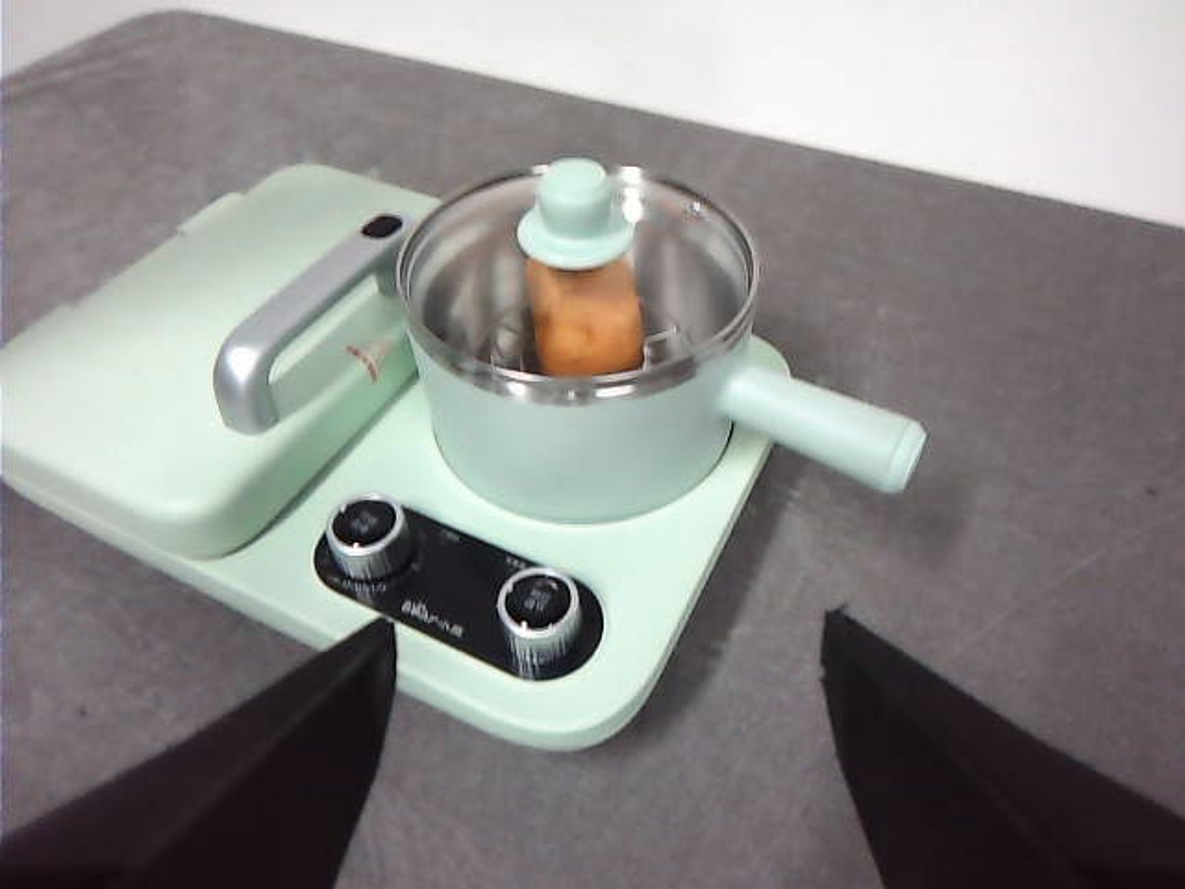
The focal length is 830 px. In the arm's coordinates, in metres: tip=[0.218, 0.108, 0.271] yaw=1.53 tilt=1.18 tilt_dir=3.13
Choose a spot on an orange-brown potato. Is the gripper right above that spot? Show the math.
Orange-brown potato: at (584, 319)
Spot straight below the gripper: below the picture
Error right in the picture ≈ -0.017 m
Error up in the picture ≈ 0.227 m
Picture right, in the arm's axes = (cos(yaw), sin(yaw)) = (cos(1.53), sin(1.53)) = (0.041, 0.999)
Picture up, in the arm's axes = (-sin(yaw), cos(yaw)) = (-0.999, 0.041)
Move = error right × picture right + error up × picture up = -0.017 × (0.041, 0.999) + 0.227 × (-0.999, 0.041) = (-0.227, -0.008) m
New position = tip + move = (0.218, 0.108) + (-0.227, -0.008) = (-0.009, 0.100) m
Distance to move = √((-0.227)² + (-0.008)²) = 0.227 m
Lined up (within 0.02 m)? 0.227 ≥ 0.02, so no
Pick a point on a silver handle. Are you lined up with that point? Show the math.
Silver handle: at (311, 293)
Spot straight below the gripper: below the picture
Error right in the picture ≈ -0.142 m
Error up in the picture ≈ 0.253 m
Picture right, in the arm's axes = (cos(yaw), sin(yaw)) = (cos(1.53), sin(1.53)) = (0.041, 0.999)
Picture up, in the arm's axes = (-sin(yaw), cos(yaw)) = (-0.999, 0.041)
Move = error right × picture right + error up × picture up = -0.142 × (0.041, 0.999) + 0.253 × (-0.999, 0.041) = (-0.259, -0.131) m
New position = tip + move = (0.218, 0.108) + (-0.259, -0.131) = (-0.041, -0.023) m
Distance to move = √((-0.259)² + (-0.131)²) = 0.290 m
Lined up (within 0.02 m)? 0.290 ≥ 0.02, so no
